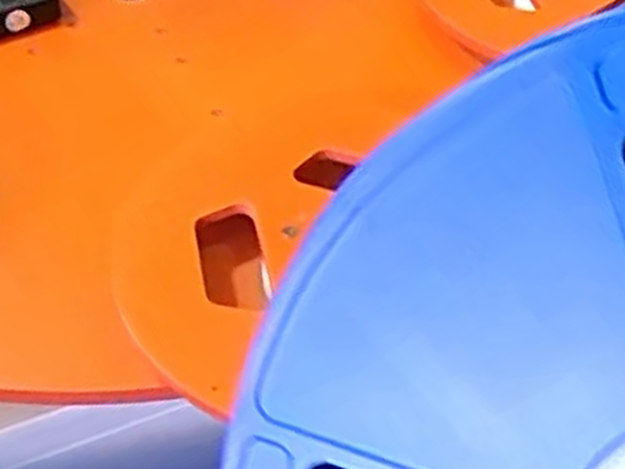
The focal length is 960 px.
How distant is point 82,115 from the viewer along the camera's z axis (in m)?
0.813

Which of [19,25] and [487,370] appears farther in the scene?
[19,25]

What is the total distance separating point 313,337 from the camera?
32.6 cm

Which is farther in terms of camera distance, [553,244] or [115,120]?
[115,120]

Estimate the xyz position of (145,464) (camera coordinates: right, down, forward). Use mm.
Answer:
(-130, 179, 753)

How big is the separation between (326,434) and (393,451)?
2.3 centimetres

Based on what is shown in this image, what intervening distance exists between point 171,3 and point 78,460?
17.44 inches

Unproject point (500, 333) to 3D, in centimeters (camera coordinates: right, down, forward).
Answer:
(5.9, 3.1, 30.9)

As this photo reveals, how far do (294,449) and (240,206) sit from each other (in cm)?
31.4

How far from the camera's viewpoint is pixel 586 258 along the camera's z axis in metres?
0.299

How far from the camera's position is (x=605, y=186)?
0.295 m

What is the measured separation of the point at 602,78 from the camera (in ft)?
0.956

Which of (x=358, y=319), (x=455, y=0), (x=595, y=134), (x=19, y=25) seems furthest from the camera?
(x=455, y=0)

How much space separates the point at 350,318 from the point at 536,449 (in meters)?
0.071

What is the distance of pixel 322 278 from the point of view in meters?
0.325

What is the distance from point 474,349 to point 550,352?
2.3cm

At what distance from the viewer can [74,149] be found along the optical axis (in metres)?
0.786

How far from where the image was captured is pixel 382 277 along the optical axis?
32.0cm

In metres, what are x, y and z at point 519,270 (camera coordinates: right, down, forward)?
(0.064, 0.011, 0.307)

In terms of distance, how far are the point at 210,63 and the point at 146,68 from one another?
0.103m

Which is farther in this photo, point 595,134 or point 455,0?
point 455,0

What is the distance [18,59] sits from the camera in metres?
0.792

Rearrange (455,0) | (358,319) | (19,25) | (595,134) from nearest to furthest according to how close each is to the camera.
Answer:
(595,134) < (358,319) < (19,25) < (455,0)
